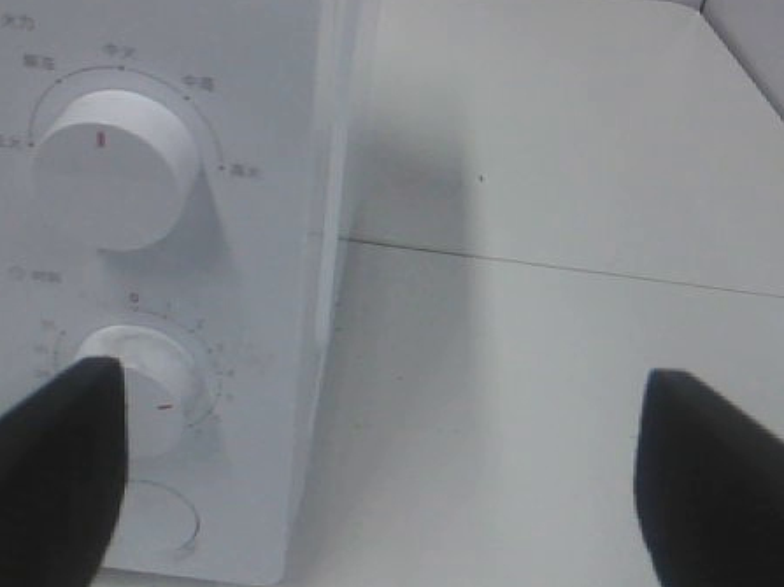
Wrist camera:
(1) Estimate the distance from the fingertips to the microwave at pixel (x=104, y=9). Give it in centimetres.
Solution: 12.9 centimetres
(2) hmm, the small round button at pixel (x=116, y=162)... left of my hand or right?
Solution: left
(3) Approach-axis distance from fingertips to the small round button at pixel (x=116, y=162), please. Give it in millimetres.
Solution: 95 millimetres
